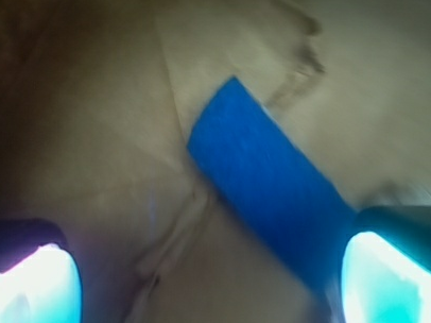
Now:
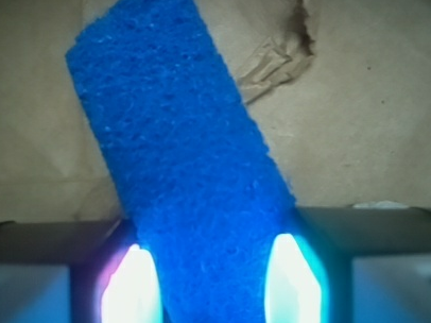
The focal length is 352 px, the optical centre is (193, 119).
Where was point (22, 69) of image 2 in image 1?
[135, 109]
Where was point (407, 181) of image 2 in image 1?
[384, 140]
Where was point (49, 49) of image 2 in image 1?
[150, 93]
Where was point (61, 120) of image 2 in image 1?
[169, 138]
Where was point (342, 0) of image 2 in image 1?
[334, 32]
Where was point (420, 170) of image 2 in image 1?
[392, 132]
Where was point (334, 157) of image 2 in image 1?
[340, 132]
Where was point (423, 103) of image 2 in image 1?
[390, 91]
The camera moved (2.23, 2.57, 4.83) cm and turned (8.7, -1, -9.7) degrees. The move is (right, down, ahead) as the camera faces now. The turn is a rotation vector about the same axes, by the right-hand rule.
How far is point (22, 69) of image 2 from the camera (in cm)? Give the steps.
In image 1: (135, 109)
Lens distortion: small
With the camera's turn undone = (135, 109) rotated by (-8.7, 1, 9.7) degrees = (139, 153)
Shift in x = 139 - 22 = 117 px
Pixels from centre = 139 - 193 = -54 px
Depth = (focal length * move right - pixels from centre * move ahead) / shift = (352 * 2.23 - (-54) * 4.83) / 117 = (784.96 - (-260.82)) / 117 = 1045.78 / 117 = 8.9 cm
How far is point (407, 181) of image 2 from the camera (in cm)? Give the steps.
In image 1: (384, 140)
Lens distortion: too large to triangulate
Depth ~ 7.8 cm
